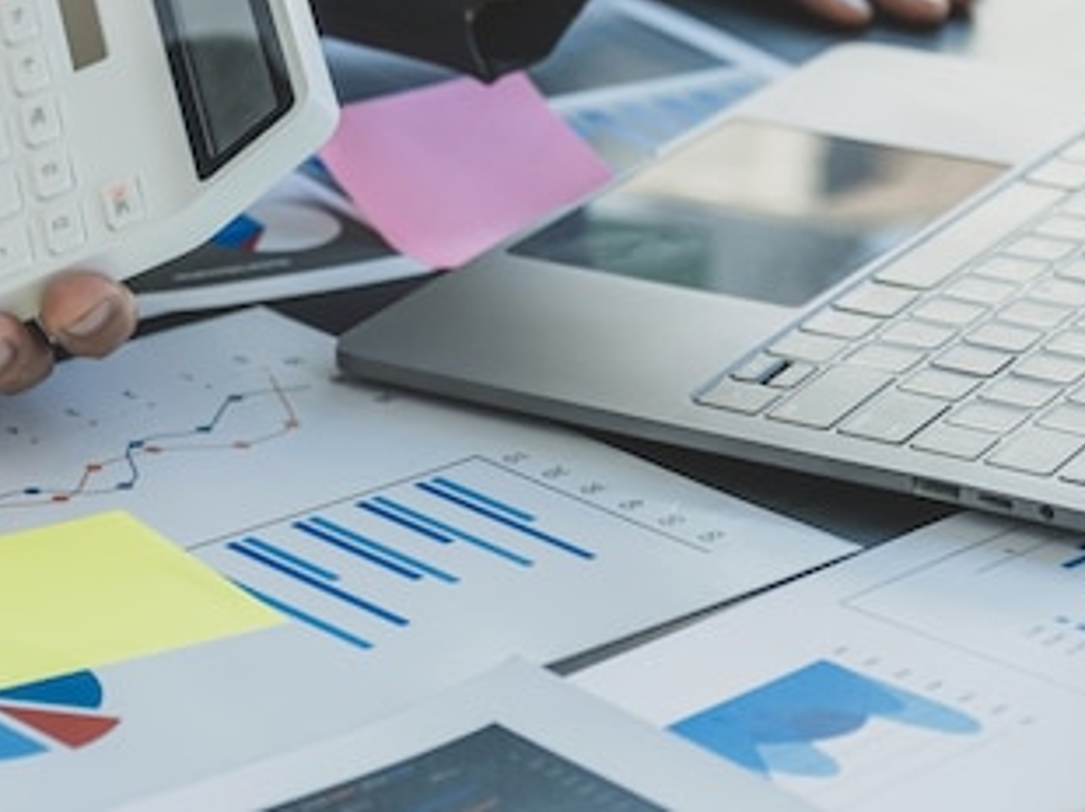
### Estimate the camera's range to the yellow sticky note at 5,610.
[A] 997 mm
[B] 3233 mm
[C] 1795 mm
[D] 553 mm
[A] 997 mm

